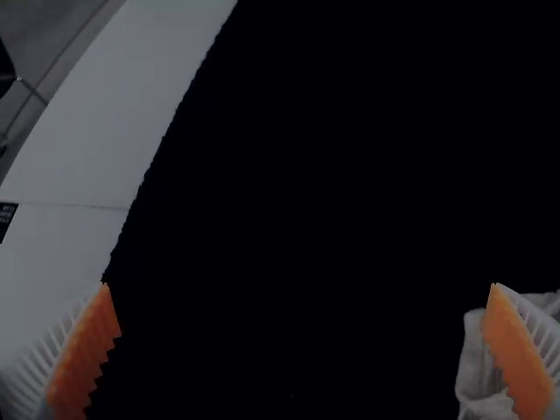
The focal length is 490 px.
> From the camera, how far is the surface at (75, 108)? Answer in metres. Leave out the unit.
0.484
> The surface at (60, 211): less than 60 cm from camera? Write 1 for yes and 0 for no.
1
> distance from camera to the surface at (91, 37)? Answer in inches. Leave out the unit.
79.0
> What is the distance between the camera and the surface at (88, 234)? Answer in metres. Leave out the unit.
0.374
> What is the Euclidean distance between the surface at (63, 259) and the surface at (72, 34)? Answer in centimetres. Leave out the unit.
225.8
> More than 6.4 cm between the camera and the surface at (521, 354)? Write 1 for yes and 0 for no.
1
